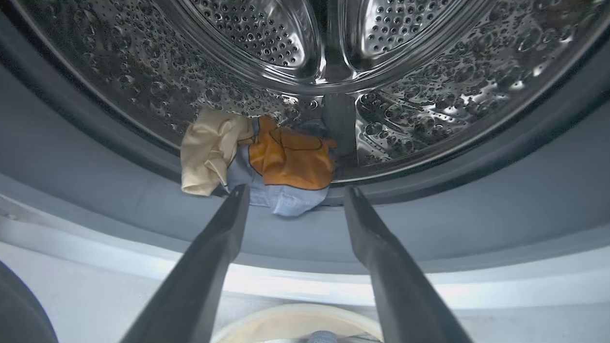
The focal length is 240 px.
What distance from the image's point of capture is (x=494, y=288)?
194mm

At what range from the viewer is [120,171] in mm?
188

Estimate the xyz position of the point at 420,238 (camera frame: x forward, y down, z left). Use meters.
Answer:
(0.178, 0.051, -0.086)

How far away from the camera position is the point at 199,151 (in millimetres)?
225

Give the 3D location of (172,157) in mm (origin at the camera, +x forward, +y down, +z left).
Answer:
(230, -13, 129)

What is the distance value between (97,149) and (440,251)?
0.857ft

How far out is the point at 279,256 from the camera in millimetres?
227

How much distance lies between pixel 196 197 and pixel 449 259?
0.22 meters

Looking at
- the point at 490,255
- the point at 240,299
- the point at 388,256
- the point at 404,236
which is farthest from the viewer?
the point at 240,299

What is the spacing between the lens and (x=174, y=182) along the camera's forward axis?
225 millimetres

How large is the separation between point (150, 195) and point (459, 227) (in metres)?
0.24

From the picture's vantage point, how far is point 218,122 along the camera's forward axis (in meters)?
0.24

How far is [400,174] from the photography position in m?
0.21

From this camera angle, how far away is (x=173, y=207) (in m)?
0.21

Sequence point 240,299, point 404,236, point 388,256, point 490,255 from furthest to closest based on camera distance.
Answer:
1. point 240,299
2. point 404,236
3. point 490,255
4. point 388,256

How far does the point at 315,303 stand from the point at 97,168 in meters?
0.27

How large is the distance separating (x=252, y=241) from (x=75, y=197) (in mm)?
140

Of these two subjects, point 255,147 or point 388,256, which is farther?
point 255,147

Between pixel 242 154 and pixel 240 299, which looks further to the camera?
pixel 240 299

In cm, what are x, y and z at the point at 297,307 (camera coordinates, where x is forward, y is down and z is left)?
(31.2, 17.7, 0.9)

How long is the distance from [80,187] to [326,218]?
0.20 meters

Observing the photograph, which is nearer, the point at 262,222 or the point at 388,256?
the point at 388,256

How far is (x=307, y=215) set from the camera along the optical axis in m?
0.24
